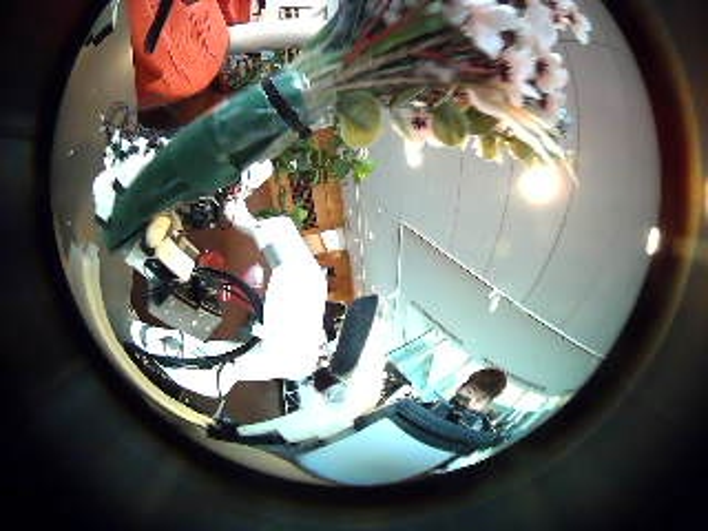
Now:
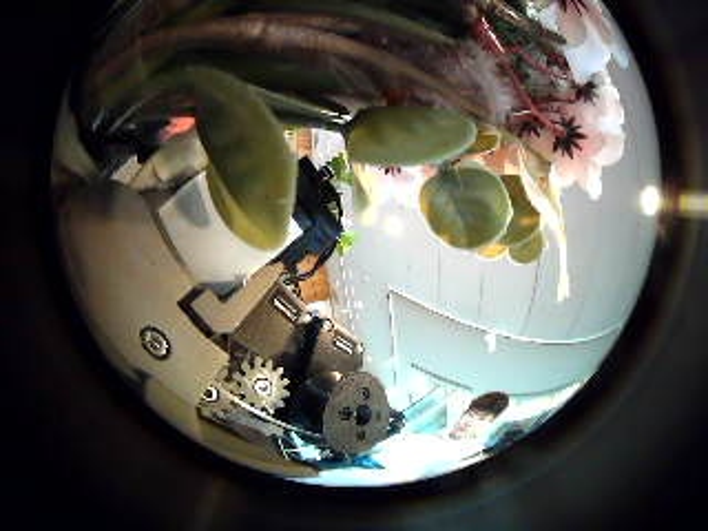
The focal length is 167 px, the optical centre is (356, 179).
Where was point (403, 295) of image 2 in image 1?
[416, 232]
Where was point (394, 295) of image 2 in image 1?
[407, 230]
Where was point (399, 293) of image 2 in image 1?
[411, 229]
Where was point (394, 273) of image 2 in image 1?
[409, 207]
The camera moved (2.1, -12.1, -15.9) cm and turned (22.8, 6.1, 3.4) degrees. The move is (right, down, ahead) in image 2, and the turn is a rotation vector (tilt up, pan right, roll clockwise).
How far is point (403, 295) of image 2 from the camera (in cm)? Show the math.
In image 1: (416, 232)
Lens distortion: too large to triangulate
Estimated depth ≈ 233.0 cm
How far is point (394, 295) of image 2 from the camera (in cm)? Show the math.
In image 1: (407, 230)
Lens distortion: too large to triangulate
Estimated depth ≈ 251.3 cm
